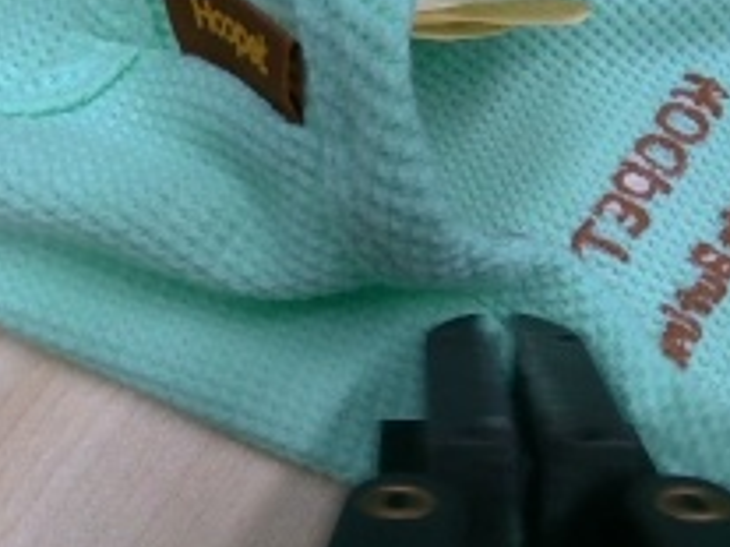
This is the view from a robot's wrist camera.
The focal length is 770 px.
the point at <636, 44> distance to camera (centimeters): 12.4
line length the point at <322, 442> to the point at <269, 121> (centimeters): 4.0
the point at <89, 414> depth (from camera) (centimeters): 11.1
